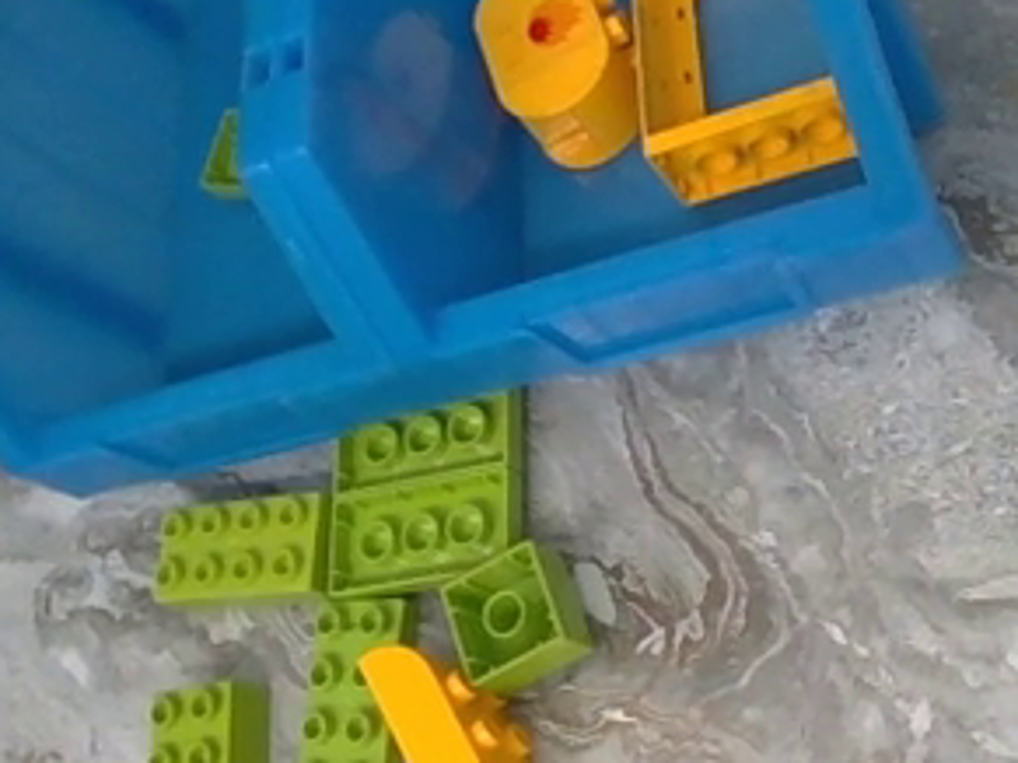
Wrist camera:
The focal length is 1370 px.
Prompt: Does dragging the lime green brick at <253, 547> leftward take it away from the middle of the image?
Response: Yes.

Prompt: One person says the lime green brick at <253, 547> is left of the small green lego at <519, 610> in the camera view; another says right. Which word did the mistaken person use: right or left?
Response: Right.

